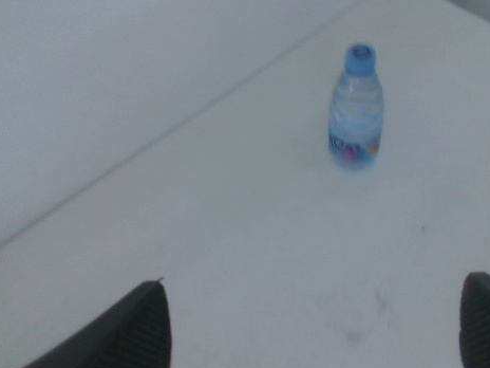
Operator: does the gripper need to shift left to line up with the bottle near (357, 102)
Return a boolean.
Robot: False
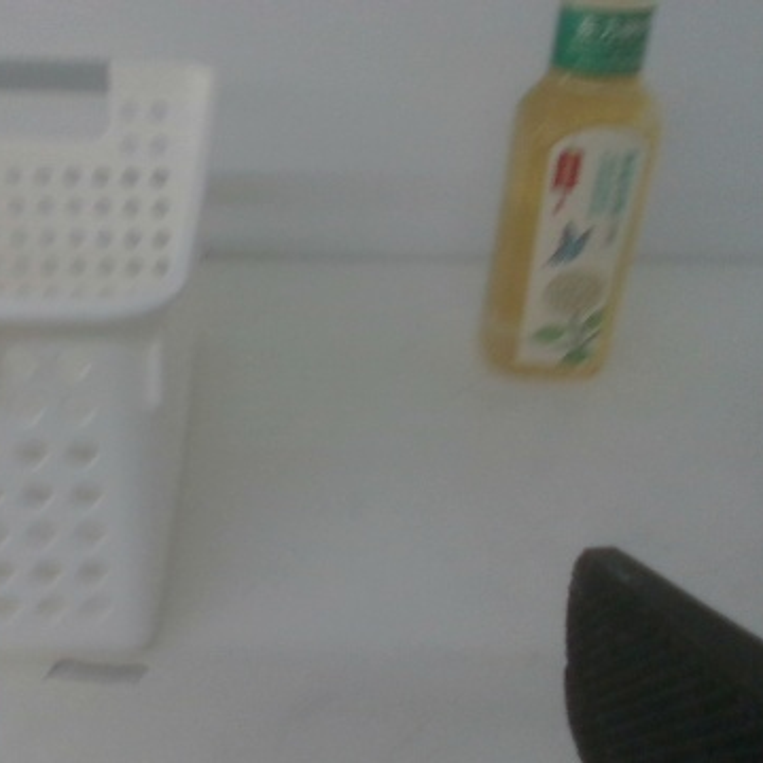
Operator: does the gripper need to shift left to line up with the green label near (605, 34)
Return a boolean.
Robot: False
